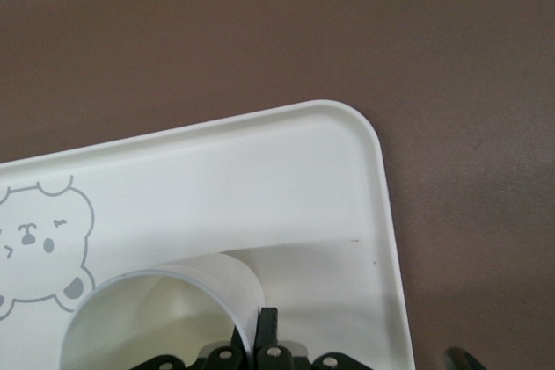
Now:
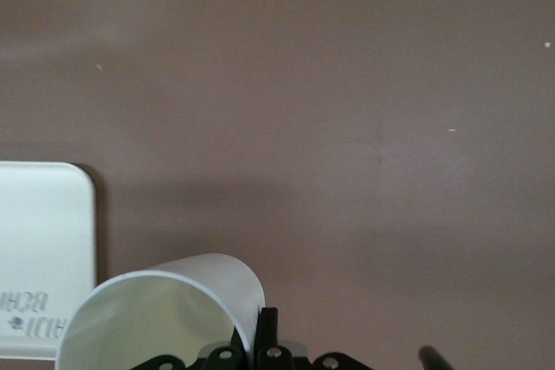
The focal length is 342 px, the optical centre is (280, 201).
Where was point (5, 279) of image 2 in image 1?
hidden
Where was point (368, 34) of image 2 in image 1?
out of view
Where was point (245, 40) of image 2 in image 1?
out of view
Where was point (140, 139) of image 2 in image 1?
[445, 37]
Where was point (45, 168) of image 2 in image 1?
[271, 127]
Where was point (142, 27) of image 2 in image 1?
out of view
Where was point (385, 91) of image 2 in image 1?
out of view
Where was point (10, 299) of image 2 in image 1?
out of view
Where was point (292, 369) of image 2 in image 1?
on the gripper
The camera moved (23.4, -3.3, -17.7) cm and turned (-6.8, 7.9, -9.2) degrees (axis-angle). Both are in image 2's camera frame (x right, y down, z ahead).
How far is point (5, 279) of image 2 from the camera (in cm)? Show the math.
In image 1: hidden, so can't triangulate
Depth ≈ 38.1 cm
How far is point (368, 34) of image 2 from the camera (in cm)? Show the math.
In image 1: out of view, so can't triangulate
Depth ≈ 35.1 cm
